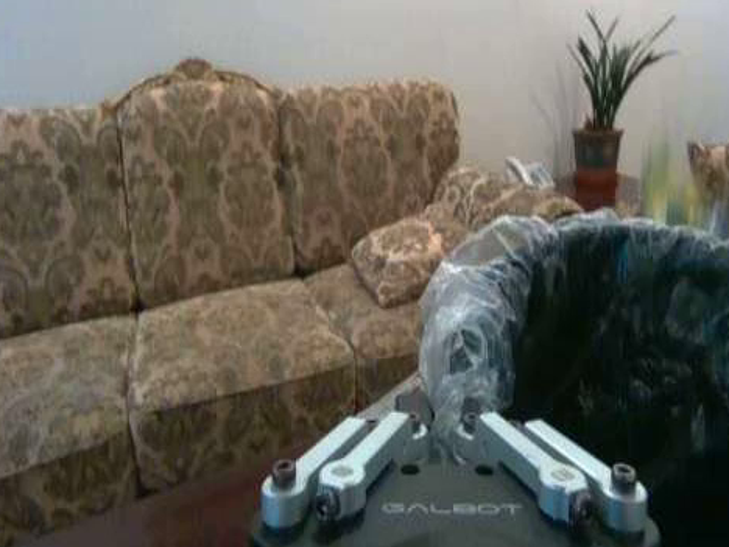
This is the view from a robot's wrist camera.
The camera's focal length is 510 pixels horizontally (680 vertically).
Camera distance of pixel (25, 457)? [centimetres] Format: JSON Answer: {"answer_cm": 117.8}
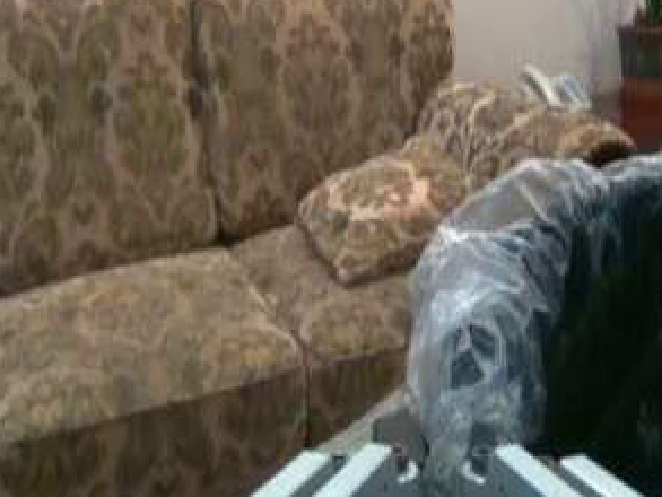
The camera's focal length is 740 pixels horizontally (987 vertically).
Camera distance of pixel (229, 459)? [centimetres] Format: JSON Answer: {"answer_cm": 139.4}
